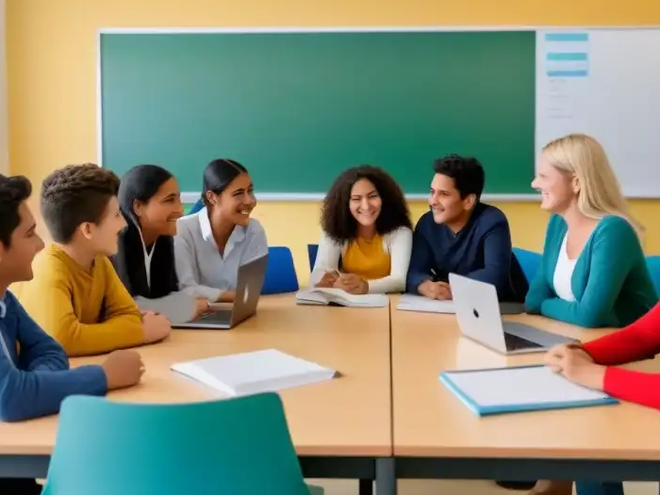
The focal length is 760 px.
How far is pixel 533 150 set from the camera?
4363mm

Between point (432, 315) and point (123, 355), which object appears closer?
point (123, 355)

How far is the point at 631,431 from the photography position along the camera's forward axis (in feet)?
4.49

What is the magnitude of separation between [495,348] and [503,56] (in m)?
2.72

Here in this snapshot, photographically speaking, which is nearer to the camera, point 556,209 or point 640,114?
point 556,209

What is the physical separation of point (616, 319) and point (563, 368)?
32.0 inches

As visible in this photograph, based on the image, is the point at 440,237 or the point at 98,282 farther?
the point at 440,237

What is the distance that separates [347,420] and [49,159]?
3.68 m

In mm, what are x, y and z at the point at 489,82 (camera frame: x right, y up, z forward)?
(921, 951, 4325)

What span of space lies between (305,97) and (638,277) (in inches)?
99.7

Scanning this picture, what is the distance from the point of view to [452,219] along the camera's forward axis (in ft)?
10.4

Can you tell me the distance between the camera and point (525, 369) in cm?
176

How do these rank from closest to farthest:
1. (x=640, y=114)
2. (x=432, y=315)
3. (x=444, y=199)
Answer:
(x=432, y=315)
(x=444, y=199)
(x=640, y=114)

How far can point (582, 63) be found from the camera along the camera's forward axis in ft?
13.9

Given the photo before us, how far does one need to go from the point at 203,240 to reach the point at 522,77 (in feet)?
7.31

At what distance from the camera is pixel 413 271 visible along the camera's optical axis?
3132mm

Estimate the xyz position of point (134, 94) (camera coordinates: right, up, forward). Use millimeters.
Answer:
(-1143, 896, 4516)

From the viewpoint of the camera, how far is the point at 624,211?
2.54 meters

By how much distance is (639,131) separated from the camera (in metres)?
4.26

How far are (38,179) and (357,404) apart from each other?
3.60 m

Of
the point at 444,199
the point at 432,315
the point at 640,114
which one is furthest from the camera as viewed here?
the point at 640,114

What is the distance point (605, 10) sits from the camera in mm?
4207

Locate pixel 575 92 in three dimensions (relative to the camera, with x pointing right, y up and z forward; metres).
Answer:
(1.41, 0.89, 4.27)
